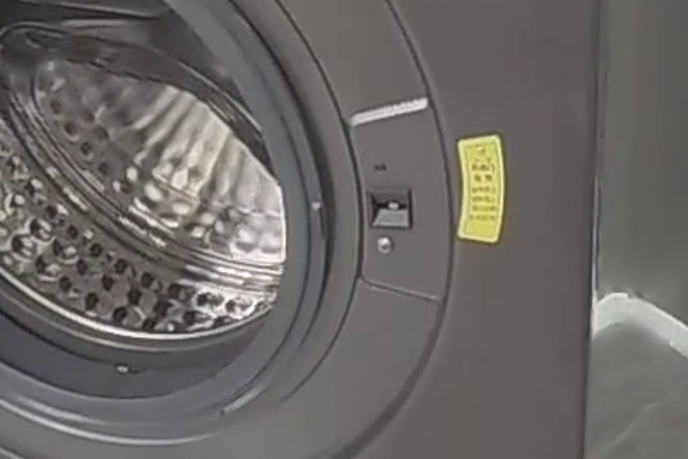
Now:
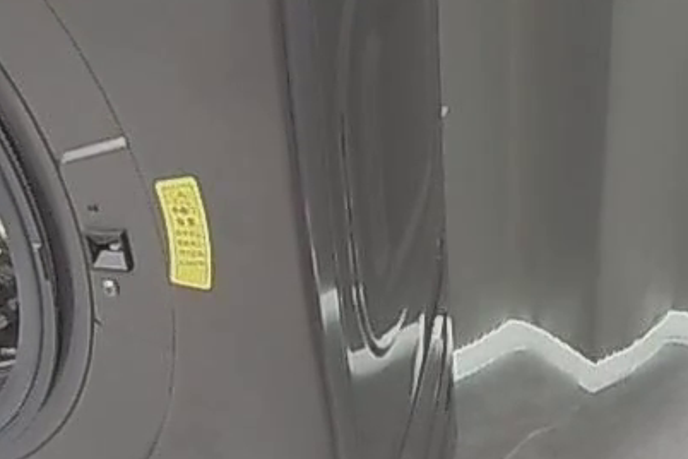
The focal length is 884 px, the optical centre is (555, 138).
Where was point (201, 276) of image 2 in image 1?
[489, 230]
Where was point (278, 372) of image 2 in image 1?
[543, 324]
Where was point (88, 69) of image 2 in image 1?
[399, 34]
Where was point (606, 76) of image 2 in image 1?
out of view
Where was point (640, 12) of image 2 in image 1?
out of view
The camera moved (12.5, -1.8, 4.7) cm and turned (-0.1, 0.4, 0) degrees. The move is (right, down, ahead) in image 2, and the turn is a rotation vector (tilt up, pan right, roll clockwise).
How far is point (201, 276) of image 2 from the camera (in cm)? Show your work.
Match in image 1: (489, 230)
Lens distortion: too large to triangulate
Depth by eye ~ 38.2 cm
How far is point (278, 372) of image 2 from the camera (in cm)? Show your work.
Match in image 1: (543, 324)
Lens distortion: too large to triangulate
Depth by eye ~ 40.4 cm
